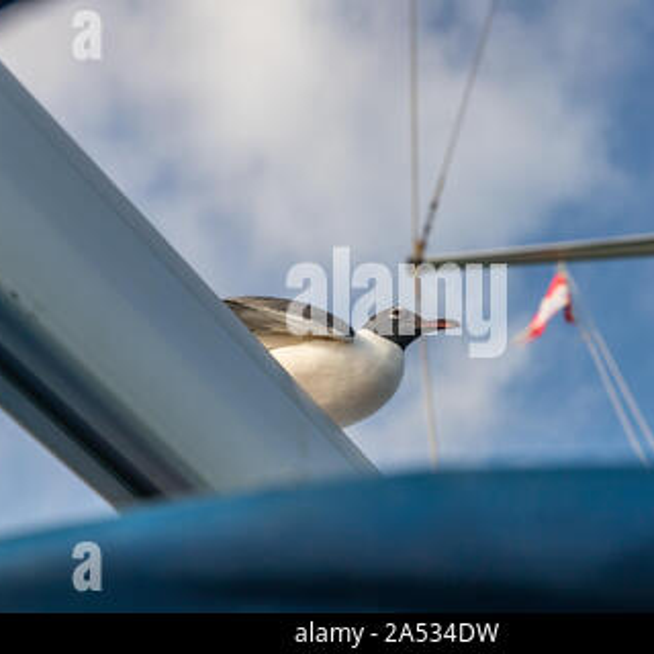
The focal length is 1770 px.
Query: Range to the seagull?
Result: 1.87 meters.
